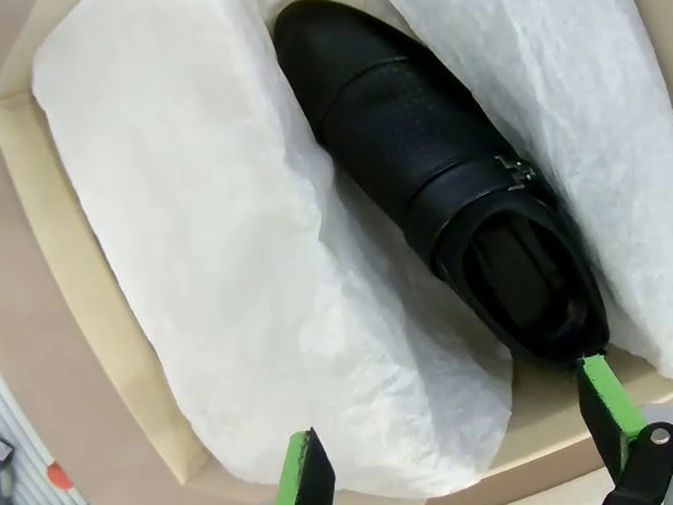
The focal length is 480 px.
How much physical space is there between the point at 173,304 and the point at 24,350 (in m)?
0.229

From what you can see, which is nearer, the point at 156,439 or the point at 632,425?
the point at 632,425

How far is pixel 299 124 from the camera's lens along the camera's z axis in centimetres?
19.6

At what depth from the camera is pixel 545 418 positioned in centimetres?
24.7

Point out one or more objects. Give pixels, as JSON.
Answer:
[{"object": "metal buckle", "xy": [514, 171]}]

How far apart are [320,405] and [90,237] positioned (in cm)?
21.2

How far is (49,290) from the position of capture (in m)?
0.359

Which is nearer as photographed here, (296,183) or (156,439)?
(296,183)

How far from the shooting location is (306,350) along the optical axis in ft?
0.750

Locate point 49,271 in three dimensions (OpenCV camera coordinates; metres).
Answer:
(-0.242, 0.013, 0.355)

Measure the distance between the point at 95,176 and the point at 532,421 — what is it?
0.308 meters

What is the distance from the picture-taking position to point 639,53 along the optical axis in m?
0.187

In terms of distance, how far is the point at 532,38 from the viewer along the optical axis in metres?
0.192

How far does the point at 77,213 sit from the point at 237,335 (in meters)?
0.163

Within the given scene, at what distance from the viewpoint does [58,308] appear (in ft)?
1.192

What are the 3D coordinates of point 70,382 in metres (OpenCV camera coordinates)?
(-0.247, 0.116, 0.385)

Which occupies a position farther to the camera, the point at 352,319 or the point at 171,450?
the point at 171,450

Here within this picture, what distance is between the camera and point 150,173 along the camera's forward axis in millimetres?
252
